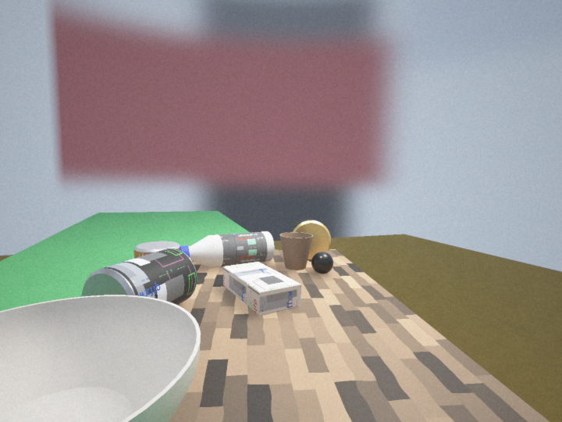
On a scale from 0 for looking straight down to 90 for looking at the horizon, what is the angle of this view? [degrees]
84°.
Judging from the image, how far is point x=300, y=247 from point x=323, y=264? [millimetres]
54 mm.
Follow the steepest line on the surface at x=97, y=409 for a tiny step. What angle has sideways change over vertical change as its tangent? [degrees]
90°.
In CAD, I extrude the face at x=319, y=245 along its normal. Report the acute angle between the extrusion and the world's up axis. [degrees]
90°.
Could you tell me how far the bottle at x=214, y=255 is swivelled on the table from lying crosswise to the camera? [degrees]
28°.
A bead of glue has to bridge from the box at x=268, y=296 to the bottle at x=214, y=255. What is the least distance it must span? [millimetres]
71 mm.
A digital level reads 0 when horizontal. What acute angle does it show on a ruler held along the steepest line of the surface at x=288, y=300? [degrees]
90°.
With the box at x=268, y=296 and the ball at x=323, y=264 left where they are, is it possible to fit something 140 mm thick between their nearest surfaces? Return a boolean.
False
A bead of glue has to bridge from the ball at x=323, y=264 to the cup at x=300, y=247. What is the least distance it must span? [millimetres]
15 mm.
